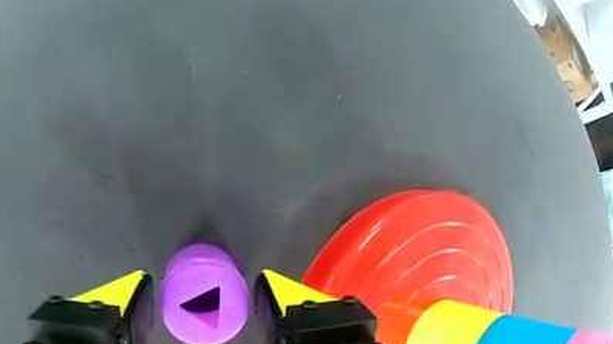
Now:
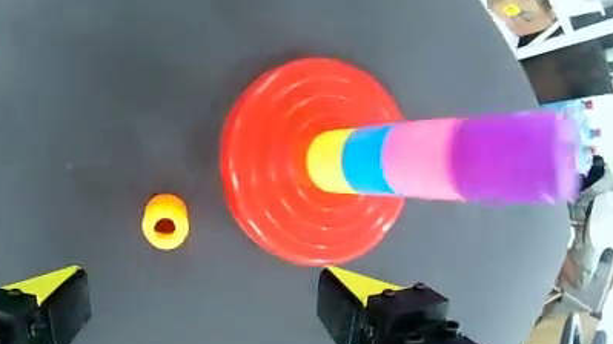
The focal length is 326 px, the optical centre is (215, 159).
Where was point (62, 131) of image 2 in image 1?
[38, 271]
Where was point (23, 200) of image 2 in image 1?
out of view
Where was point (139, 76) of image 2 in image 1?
[162, 205]
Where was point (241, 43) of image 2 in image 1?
[329, 162]
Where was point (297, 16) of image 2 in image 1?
[403, 119]
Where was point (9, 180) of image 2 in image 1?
out of view
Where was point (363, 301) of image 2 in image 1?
on the gripper
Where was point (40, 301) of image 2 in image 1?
on the gripper
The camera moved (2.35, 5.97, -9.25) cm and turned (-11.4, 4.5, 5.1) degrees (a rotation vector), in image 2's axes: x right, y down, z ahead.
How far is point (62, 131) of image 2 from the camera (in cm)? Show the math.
In image 1: (38, 271)
Lens distortion: too large to triangulate
Depth ≈ 23.6 cm
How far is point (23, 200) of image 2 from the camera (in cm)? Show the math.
In image 1: out of view, so can't triangulate
Depth ≈ 23.1 cm
